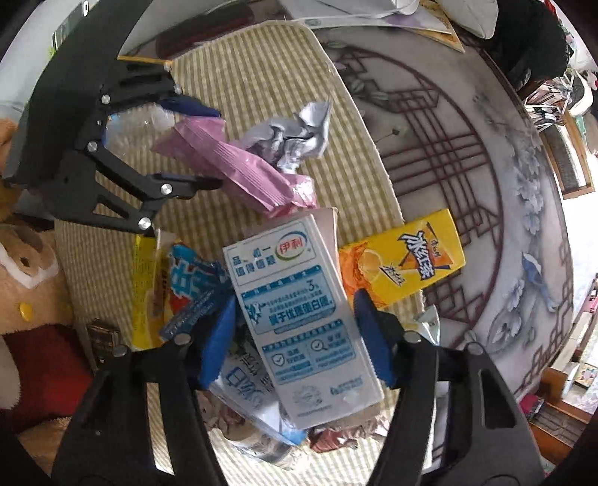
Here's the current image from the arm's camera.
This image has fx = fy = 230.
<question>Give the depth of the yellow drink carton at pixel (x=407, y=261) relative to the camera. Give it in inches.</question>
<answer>Looks like 6.8 inches.</answer>
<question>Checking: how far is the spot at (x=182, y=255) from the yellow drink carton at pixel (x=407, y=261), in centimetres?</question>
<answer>Just about 16.9 centimetres.</answer>
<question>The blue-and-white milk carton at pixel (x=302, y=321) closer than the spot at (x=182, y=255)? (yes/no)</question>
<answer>yes</answer>
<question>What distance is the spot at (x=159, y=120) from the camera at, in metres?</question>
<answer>The spot at (x=159, y=120) sits about 0.228 metres away.</answer>
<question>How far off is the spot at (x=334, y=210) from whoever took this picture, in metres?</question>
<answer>Close to 0.160 metres.</answer>
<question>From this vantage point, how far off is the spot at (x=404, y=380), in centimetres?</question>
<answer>Looks like 5.7 centimetres.</answer>
